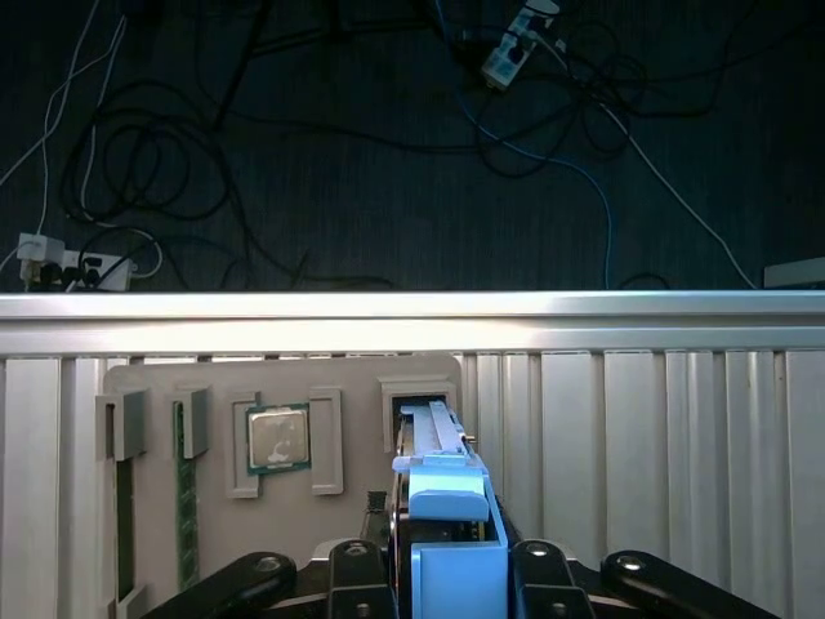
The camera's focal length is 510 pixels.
The processor chip has a width of 0.035 m.
The z-distance from the camera to the grey tray is 0.296 m.
The grey tray @ (348,387) lies at a distance from the light-blue side rail @ (454,548) of about 0.192 m.
